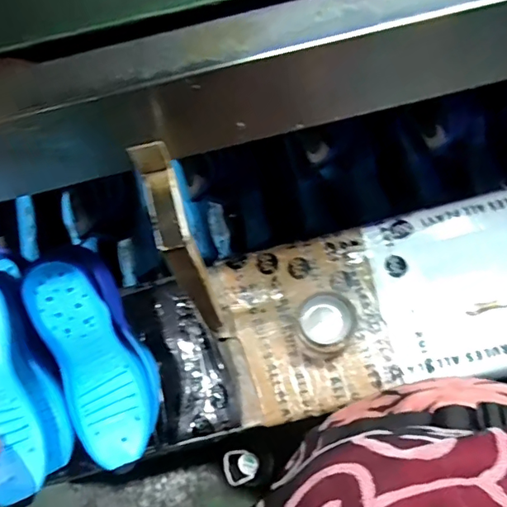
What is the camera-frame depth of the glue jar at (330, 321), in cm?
69.4
